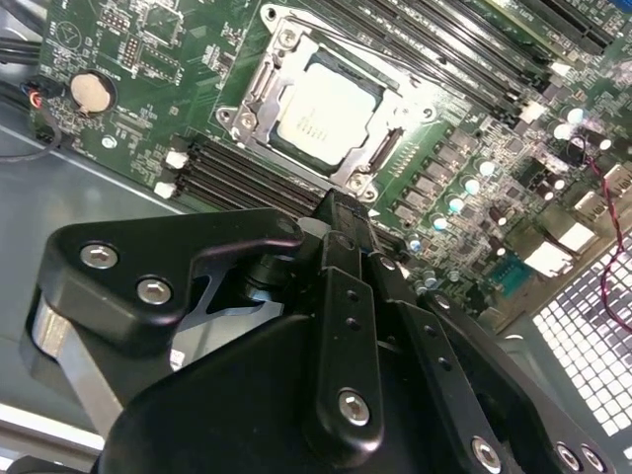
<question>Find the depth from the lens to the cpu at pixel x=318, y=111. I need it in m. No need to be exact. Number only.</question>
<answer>0.21</answer>
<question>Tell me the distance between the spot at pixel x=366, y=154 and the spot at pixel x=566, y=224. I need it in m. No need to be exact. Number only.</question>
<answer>0.12</answer>
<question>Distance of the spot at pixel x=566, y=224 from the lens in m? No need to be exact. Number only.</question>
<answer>0.22</answer>
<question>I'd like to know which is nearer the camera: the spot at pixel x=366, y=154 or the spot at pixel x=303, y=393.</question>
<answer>spot at pixel x=303, y=393</answer>
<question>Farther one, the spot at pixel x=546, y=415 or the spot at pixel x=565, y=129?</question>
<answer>spot at pixel x=565, y=129</answer>
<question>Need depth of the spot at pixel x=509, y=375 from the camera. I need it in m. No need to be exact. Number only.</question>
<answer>0.10</answer>
